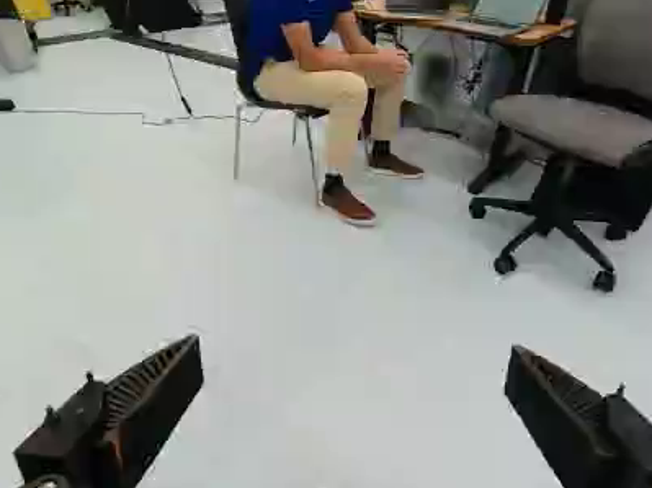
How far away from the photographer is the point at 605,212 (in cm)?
157.1

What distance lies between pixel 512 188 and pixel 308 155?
1127 millimetres

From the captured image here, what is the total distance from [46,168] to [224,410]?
196.0 centimetres

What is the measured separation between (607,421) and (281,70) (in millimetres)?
1549

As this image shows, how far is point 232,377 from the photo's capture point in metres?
1.146

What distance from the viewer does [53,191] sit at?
206.8 centimetres

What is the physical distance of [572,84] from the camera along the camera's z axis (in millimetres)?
1577

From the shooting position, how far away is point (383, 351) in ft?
3.909

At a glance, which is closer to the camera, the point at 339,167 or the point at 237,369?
the point at 237,369

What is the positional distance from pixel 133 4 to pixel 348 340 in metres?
5.276

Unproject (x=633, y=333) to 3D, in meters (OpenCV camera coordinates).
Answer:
(1.004, 0.294, 1.190)

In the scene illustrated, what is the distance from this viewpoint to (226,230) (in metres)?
1.736

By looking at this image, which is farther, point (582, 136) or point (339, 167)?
point (339, 167)

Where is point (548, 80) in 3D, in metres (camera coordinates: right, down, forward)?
(0.956, -0.702, 1.645)

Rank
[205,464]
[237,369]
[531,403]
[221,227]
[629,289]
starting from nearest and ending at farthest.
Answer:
[531,403], [205,464], [237,369], [629,289], [221,227]

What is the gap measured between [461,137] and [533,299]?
51.75 inches

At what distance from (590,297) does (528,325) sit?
300 mm

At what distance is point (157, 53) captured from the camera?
4.420 m

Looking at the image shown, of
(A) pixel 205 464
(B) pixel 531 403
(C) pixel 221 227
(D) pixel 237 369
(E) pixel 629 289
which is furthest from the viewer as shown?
(C) pixel 221 227

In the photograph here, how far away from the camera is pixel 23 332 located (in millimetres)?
1324

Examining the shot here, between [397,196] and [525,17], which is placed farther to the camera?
[397,196]

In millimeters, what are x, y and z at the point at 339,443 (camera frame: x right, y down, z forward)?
(33, 512, 973)

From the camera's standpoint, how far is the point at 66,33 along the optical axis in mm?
5440
